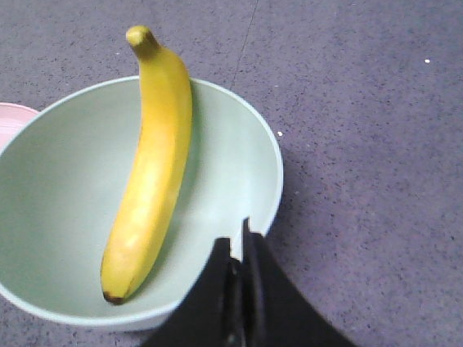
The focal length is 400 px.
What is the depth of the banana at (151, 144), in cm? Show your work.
Actual size ≈ 17.2 cm
Endpoints: (136, 289), (162, 46)
Size in the image = √((162 - 136)² + (289 - 46)²) = 244 px
Distance = focal length · actual size / size in the image = 400 · 17.2 / 244 = 28.2 cm
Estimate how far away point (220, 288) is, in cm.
8.4
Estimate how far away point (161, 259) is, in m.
0.32
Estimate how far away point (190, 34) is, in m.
0.53
